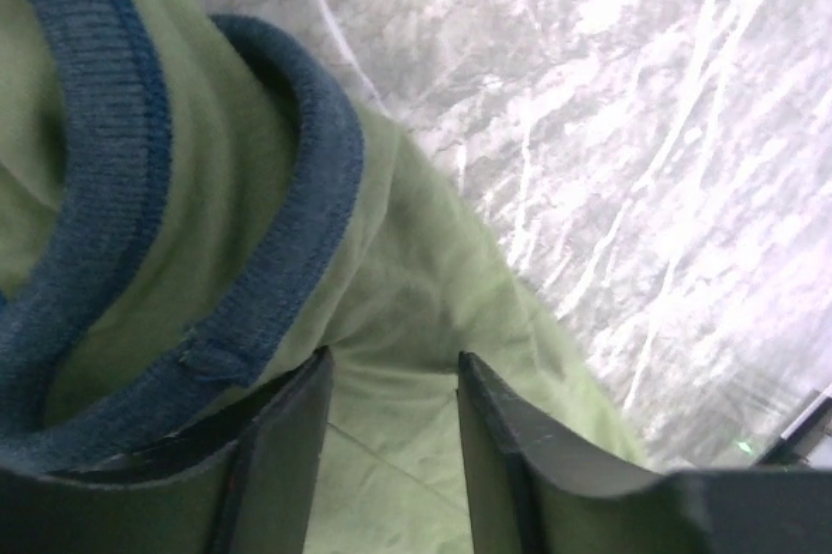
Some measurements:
### Would the navy-edged strap @ (85, 10) survive a crop that discards everything to the left of the gripper?
no

### Sweeping sideways from the photo's centre, which direction gets you to the navy-edged strap @ (85, 10) before you hit the edge, left or right?
left

